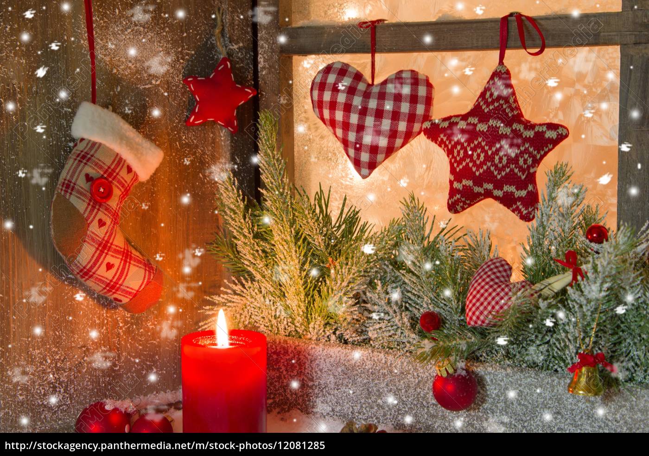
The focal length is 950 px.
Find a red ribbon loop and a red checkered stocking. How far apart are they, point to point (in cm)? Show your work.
Red ribbon loop: pixel (372, 37), depth ≈ 86.9 cm
Red checkered stocking: pixel (102, 207), depth ≈ 81.3 cm
Offset across the image ≈ 28.0 cm
Depth offset = 86.9 − 81.3 = 5.6 cm
Distance = √(offset across the image² + depth offset²) = √(28.0² + 5.6²) = 28.6 cm
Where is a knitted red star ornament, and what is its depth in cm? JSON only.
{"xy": [496, 144], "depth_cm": 81.2}
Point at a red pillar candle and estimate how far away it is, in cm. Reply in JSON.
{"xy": [223, 381], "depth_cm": 74.6}
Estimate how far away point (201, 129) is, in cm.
89.2
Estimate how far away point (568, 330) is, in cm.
74.3
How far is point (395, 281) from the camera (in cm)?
83.4
